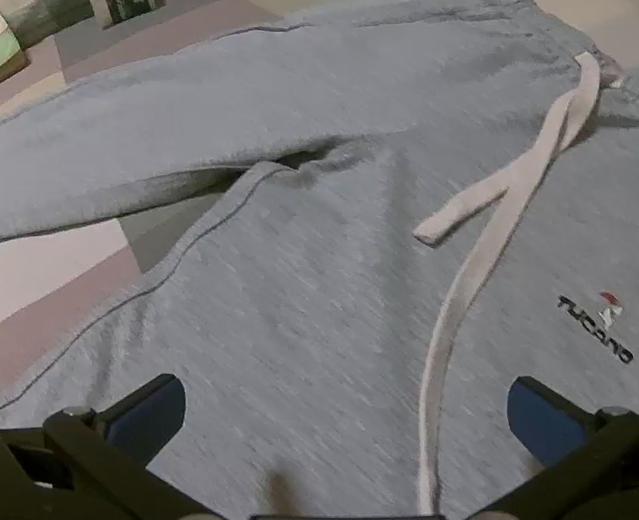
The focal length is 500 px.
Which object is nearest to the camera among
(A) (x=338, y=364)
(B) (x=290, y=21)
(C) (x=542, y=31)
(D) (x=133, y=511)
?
(D) (x=133, y=511)

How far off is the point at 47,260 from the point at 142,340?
115 millimetres

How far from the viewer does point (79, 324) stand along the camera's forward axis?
255 millimetres

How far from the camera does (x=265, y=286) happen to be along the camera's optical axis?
0.837 ft

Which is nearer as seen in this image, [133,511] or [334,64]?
[133,511]

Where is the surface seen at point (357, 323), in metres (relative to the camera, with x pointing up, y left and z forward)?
(-0.030, -0.018, 0.233)

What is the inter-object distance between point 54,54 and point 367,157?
1.660ft

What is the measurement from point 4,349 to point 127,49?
1.273 feet

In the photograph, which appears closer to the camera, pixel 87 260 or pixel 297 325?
pixel 297 325

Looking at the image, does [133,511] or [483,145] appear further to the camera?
[483,145]

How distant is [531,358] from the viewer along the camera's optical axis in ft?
0.685

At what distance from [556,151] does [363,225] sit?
14.3 cm

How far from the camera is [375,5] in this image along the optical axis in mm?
499

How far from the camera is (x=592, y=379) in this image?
0.197 m

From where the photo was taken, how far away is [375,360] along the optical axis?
8.68 inches

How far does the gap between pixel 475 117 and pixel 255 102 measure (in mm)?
170

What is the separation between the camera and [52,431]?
0.079 meters

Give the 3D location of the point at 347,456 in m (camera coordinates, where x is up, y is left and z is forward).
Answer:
(-0.080, -0.011, 0.194)

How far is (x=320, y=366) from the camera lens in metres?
0.223

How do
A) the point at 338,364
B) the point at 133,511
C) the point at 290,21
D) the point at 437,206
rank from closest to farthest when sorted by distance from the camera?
the point at 133,511
the point at 338,364
the point at 437,206
the point at 290,21

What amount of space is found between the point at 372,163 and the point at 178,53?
26.3 centimetres

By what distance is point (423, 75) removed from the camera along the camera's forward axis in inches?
14.80

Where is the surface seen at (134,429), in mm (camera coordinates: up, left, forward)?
(-40, 44, 108)
